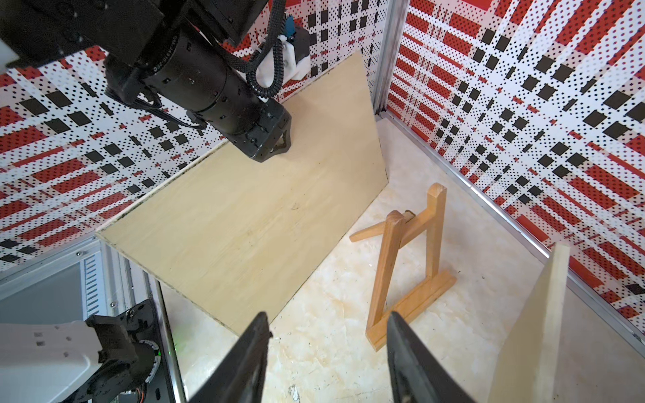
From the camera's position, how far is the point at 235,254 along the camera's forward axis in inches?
13.06

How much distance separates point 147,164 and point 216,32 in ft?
1.406

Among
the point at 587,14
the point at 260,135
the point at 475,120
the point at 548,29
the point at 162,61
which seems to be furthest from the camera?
the point at 475,120

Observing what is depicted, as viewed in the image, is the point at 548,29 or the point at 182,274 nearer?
the point at 182,274

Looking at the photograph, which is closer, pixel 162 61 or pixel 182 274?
pixel 162 61

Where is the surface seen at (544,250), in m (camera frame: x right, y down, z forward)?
(0.504, 0.112, 0.516)

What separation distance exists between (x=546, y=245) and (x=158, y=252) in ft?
2.502

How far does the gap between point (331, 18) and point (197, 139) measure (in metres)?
0.388

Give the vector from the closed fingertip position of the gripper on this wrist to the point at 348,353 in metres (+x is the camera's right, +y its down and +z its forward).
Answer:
(0.043, 0.208, 0.309)

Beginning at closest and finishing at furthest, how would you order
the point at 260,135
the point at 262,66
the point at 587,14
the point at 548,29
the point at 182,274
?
the point at 262,66
the point at 260,135
the point at 182,274
the point at 587,14
the point at 548,29

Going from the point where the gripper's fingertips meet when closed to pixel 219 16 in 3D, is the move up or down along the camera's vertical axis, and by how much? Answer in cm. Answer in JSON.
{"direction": "up", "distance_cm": 17.7}

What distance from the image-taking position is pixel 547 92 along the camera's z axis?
0.402m

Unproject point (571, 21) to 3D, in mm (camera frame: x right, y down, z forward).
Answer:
(372, -247, 338)

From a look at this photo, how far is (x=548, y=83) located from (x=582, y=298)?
0.409 meters

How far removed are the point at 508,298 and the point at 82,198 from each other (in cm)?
88.1

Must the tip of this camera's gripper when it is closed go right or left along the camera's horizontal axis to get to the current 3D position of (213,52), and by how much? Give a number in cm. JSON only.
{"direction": "left", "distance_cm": 9.2}

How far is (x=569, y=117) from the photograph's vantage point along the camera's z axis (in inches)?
15.45

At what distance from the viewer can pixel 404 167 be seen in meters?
0.614

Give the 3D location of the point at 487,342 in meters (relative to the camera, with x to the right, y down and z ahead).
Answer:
(0.298, 0.246, 0.411)

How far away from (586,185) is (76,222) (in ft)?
3.372

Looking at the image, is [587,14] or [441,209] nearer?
[441,209]

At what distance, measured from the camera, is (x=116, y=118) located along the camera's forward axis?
398 millimetres

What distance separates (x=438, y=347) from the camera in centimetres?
40.8

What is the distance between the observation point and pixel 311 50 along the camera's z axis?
51.5cm

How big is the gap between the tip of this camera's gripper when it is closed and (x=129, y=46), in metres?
0.182

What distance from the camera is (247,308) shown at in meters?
0.380

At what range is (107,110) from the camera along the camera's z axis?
38.3 cm
